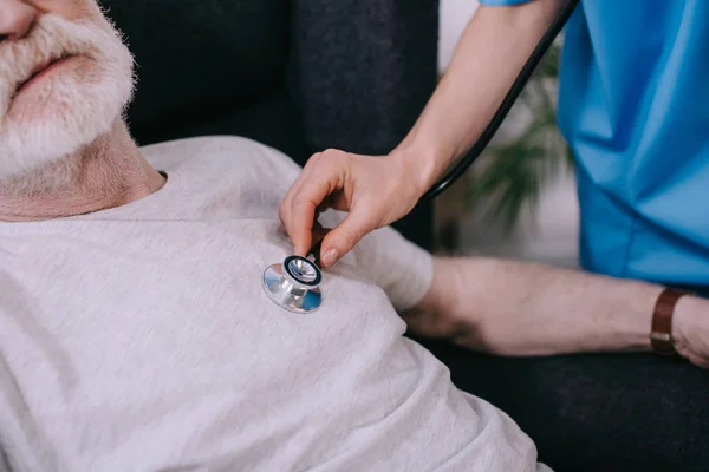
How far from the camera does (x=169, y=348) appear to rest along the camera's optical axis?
24.3 inches

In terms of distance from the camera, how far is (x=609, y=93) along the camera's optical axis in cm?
90

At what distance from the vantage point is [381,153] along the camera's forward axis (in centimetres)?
116

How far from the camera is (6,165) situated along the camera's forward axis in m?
0.63

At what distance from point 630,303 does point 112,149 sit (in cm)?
71

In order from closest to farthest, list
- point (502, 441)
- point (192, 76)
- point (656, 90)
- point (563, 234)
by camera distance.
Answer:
point (502, 441)
point (656, 90)
point (192, 76)
point (563, 234)

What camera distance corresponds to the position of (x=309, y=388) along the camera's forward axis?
0.66 m

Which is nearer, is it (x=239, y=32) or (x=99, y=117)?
(x=99, y=117)

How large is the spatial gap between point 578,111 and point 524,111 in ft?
2.95

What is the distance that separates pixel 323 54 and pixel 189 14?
0.23 meters

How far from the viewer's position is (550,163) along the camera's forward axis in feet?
5.90

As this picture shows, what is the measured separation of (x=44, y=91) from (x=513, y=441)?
60 centimetres

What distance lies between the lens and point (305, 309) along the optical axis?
0.68 m

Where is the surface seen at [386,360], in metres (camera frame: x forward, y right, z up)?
(0.70, 0.03, -0.13)

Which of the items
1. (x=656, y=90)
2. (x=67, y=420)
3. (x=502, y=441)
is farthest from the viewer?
(x=656, y=90)

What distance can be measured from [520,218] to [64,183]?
1.67 meters

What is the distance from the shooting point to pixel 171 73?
3.28 feet

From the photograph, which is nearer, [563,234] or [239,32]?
[239,32]

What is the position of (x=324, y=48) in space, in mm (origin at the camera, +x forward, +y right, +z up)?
(1121, -50, 313)

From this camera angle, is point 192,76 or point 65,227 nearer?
point 65,227

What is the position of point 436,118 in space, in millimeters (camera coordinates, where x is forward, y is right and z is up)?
(896, 110, 157)

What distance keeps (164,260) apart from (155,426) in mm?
163

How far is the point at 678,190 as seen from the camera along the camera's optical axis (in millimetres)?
877
